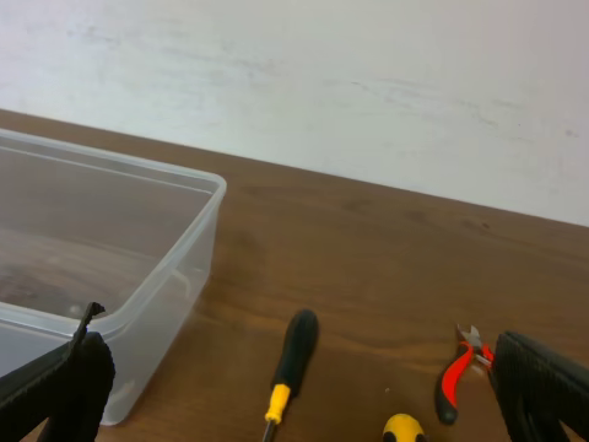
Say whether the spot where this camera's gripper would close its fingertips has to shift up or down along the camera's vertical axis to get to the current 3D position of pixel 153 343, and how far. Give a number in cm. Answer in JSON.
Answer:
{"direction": "down", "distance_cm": 4.7}

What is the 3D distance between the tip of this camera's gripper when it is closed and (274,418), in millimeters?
187

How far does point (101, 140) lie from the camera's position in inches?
23.97

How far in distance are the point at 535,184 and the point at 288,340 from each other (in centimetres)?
46.9

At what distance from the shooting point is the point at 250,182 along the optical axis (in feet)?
1.845

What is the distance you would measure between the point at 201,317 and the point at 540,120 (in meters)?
0.504

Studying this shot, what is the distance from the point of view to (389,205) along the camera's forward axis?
0.563 m

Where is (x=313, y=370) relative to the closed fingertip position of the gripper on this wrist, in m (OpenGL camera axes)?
(0.014, -0.079, -0.207)

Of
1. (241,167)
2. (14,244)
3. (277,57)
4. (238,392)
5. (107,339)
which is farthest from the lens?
(241,167)

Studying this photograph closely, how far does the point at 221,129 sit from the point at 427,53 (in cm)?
30.8

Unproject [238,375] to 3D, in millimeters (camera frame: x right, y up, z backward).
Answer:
(-40, -112, -290)

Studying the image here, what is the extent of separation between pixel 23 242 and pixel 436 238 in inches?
17.92

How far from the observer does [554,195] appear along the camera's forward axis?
0.581m

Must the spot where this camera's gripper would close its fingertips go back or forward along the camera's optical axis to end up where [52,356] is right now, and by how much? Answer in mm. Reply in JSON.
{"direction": "back", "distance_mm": 17}

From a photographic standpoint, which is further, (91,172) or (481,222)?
(481,222)

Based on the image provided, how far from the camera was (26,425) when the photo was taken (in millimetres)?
68

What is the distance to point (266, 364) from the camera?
11.89 inches

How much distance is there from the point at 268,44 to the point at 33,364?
1.717ft

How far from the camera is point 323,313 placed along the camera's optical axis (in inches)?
14.06

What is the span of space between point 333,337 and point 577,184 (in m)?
0.467

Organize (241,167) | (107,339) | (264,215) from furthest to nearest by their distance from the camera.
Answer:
(241,167) → (264,215) → (107,339)

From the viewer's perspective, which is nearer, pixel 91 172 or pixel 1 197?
pixel 91 172

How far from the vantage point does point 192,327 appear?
32.3 cm

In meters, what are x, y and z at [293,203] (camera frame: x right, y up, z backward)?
(0.000, 0.024, -0.530)

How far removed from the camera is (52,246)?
383mm

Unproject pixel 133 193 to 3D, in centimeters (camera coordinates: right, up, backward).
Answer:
(-14.2, 2.4, -35.1)

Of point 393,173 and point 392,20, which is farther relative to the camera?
point 393,173
